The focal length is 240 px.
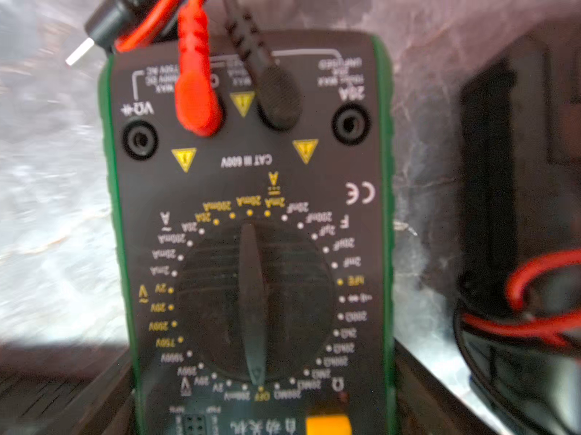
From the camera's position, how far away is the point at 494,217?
0.08 meters

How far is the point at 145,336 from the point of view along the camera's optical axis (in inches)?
2.59

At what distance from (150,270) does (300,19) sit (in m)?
0.10

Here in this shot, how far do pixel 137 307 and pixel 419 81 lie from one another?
0.12 metres

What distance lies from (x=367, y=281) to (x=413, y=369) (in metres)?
0.04

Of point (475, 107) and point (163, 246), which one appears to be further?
point (475, 107)

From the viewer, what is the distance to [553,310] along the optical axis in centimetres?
7.2

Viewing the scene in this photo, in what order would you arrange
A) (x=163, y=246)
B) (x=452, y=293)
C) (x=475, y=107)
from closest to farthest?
(x=163, y=246) < (x=475, y=107) < (x=452, y=293)

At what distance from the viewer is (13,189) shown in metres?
0.10

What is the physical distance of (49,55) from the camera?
0.295ft

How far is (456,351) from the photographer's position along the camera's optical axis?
0.383 ft

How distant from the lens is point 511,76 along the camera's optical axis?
7.5 centimetres

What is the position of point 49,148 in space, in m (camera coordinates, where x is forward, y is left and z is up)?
(0.096, 0.107, 0.029)

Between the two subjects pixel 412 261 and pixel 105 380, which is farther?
pixel 412 261

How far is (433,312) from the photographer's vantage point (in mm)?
114

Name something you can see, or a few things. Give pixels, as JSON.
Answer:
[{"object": "green multimeter", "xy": [251, 232]}]

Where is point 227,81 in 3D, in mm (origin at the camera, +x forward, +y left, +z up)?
(61, 16, 33)

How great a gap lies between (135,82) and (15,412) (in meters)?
0.14
